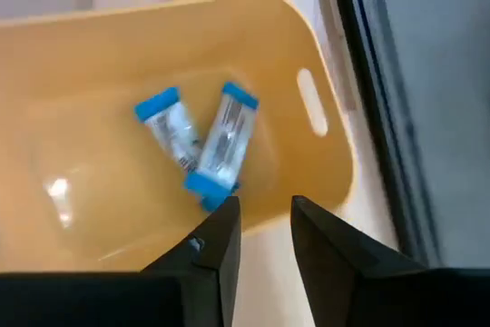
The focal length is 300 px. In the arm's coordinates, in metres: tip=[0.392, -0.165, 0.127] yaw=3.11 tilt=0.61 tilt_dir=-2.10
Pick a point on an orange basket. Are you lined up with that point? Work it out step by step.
Orange basket: pixel (319, 163)
Where the gripper would land, going straight down: (205, 211)
Gap right in the picture: about 0.071 m
Gap up in the picture: about 0.033 m
Picture right, in the arm's axes = (cos(yaw), sin(yaw)) = (cos(3.11), sin(3.11)) = (-1.000, 0.032)
Picture up, in the arm's axes = (-sin(yaw), cos(yaw)) = (-0.032, -1.000)
Move = gap right * picture right + gap up * picture up = 0.071 * (-1.000, 0.032) + 0.033 * (-0.032, -1.000) = (-0.072, -0.031) m
Goal = tip + move = (0.392, -0.165) + (-0.072, -0.031) = (0.320, -0.196) m
Distance to move = sqrt((-0.072)^2 + (-0.031)^2) = 0.078 m
Lined up (within 0.02 m)? 0.078 >= 0.02, so no
